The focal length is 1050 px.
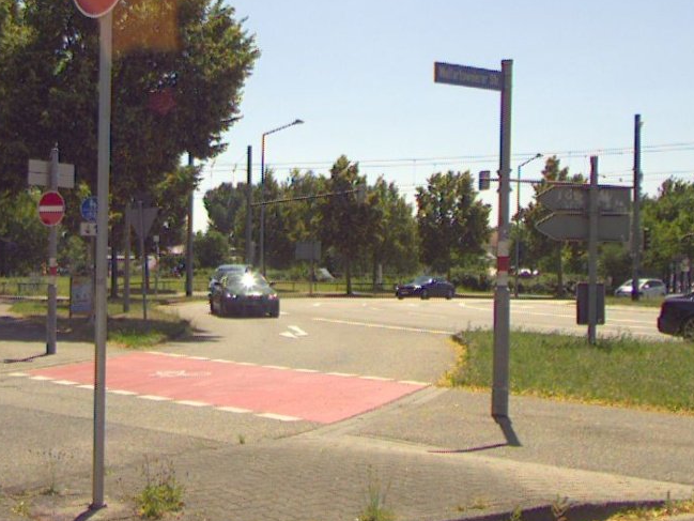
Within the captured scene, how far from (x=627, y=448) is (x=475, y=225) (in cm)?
7367

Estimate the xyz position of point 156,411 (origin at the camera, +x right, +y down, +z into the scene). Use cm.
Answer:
(-186, 142, 1018)

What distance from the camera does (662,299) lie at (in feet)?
81.2

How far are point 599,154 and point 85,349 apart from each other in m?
10.2

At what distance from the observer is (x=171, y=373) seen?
14.0 meters

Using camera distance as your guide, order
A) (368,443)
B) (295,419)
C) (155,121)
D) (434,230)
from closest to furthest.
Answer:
(368,443)
(295,419)
(155,121)
(434,230)

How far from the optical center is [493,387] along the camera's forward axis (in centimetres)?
1332

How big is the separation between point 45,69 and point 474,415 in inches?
693

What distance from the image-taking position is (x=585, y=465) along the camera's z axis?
7.86m

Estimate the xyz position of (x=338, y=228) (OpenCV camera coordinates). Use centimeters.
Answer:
(-75, -212, 7301)

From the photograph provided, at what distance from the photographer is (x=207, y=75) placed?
26274mm

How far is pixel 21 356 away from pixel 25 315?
414 inches

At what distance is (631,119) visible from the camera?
2158 inches

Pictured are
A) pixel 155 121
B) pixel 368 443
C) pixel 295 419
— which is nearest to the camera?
pixel 368 443

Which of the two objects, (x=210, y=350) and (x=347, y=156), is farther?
(x=347, y=156)

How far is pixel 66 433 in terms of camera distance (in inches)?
338

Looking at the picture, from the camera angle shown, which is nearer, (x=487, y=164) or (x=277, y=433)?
(x=277, y=433)

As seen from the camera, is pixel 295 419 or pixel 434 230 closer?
pixel 295 419

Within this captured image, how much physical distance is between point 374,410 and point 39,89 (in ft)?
56.0

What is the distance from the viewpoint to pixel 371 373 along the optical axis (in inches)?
571

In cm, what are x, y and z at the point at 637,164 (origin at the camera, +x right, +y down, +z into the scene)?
(1370, -451, 5494)

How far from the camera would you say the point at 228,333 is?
22451 millimetres

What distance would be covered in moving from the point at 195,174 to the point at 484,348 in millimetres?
33877
